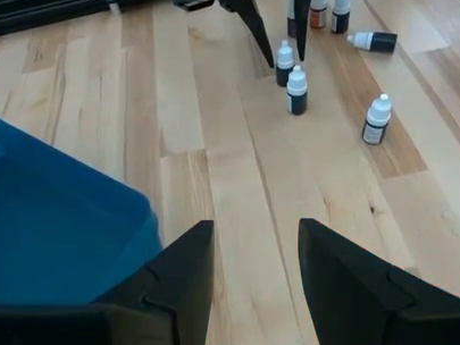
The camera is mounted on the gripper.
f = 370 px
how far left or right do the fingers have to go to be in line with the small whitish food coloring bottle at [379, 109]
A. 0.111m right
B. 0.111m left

A. 0.111m right

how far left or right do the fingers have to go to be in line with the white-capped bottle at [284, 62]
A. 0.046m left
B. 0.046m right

B. 0.046m right

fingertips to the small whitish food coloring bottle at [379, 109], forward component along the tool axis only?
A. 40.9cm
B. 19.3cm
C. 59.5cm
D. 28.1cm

B. 19.3cm

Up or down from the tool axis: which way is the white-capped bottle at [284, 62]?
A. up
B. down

A. up

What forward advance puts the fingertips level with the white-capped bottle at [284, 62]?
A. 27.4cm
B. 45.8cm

A. 27.4cm

